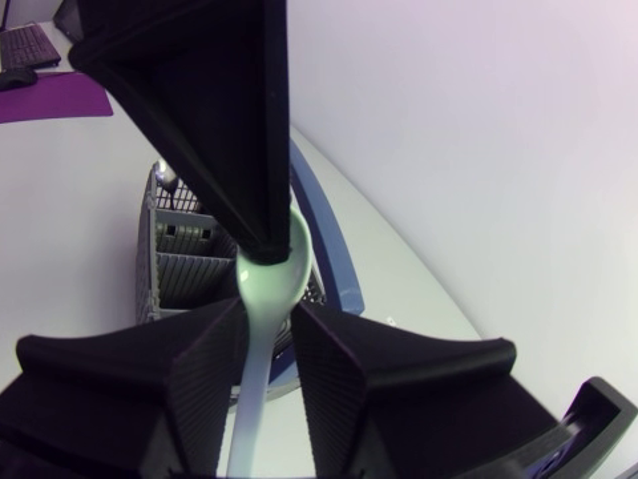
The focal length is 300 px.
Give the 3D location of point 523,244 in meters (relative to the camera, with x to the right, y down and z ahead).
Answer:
(0.464, 0.017, 0.570)

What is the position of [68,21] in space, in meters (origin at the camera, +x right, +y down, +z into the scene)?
(-0.829, -0.760, 0.557)

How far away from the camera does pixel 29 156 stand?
27.9 centimetres

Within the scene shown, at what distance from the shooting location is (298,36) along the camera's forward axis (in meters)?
0.798

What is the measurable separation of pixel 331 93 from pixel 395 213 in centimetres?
37.6

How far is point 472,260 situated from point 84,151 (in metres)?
0.811

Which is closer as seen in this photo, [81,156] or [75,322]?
[75,322]

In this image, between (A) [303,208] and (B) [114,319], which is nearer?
(A) [303,208]

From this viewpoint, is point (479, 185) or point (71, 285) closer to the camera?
point (71, 285)

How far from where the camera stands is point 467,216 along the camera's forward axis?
2.111 feet

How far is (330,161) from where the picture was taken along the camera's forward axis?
836mm

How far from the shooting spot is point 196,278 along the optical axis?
24.2 cm

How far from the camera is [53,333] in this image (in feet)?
0.633

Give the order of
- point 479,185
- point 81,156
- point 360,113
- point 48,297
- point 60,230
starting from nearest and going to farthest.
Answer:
point 48,297 → point 60,230 → point 81,156 → point 479,185 → point 360,113

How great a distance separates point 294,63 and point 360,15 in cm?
27.0

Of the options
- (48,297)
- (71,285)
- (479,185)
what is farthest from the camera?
(479,185)

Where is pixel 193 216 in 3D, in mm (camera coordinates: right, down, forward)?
(-114, -21, 259)

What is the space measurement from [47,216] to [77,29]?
2.622 ft

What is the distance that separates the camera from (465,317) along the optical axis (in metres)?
0.678

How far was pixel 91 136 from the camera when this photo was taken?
38.2cm

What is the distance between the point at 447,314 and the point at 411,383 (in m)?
0.656

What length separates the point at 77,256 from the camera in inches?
10.16

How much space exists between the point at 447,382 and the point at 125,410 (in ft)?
0.155
